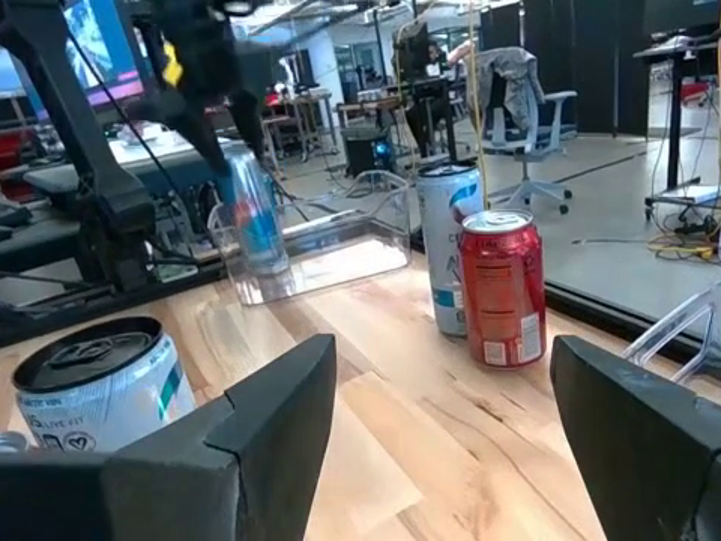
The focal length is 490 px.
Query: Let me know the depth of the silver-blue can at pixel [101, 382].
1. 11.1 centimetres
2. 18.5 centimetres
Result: 2.
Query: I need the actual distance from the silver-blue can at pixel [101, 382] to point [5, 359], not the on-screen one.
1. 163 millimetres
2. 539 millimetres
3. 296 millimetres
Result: 2.
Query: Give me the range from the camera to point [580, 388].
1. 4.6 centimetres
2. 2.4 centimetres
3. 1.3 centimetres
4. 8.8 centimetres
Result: 4.
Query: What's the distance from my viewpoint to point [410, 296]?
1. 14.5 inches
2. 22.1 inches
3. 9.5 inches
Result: 2.
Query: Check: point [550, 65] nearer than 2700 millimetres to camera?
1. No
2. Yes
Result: 1.
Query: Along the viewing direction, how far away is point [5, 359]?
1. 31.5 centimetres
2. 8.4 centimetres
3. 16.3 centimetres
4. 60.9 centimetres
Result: 4.
